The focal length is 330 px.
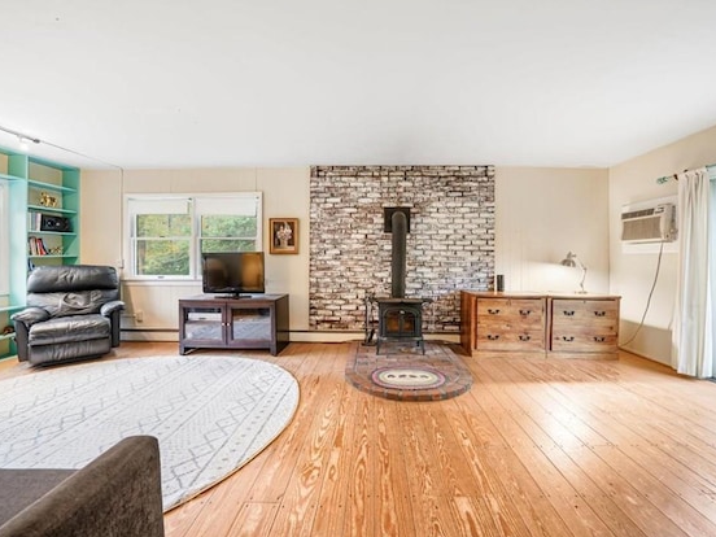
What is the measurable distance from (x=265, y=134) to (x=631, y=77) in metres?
3.15

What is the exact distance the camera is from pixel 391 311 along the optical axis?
405 centimetres

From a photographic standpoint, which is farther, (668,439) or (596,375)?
(596,375)

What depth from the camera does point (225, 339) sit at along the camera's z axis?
13.5 feet

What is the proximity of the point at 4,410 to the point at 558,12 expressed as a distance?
4.59 metres

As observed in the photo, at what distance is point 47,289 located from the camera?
13.5ft

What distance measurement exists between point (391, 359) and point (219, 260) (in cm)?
254

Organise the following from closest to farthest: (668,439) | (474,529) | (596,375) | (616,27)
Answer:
(474,529) → (616,27) → (668,439) → (596,375)

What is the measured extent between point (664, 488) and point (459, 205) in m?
3.48

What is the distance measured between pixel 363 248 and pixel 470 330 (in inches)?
69.2

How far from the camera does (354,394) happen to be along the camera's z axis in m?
2.86

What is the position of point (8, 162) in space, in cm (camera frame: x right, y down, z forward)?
(-424, -129, 411)

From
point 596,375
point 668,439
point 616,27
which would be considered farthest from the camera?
point 596,375

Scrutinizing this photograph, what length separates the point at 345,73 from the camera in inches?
90.5

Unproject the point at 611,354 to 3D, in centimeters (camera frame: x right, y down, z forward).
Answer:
(301, 102, 380)

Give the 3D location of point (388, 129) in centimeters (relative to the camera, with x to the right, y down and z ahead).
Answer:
(31, -139, 325)

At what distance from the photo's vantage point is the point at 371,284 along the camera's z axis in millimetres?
4576

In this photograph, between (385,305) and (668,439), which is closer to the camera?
(668,439)

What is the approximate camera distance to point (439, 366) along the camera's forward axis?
354cm

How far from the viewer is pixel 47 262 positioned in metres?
4.61

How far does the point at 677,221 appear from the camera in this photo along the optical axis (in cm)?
340

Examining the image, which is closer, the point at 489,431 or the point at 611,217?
the point at 489,431

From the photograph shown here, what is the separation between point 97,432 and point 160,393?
2.12ft
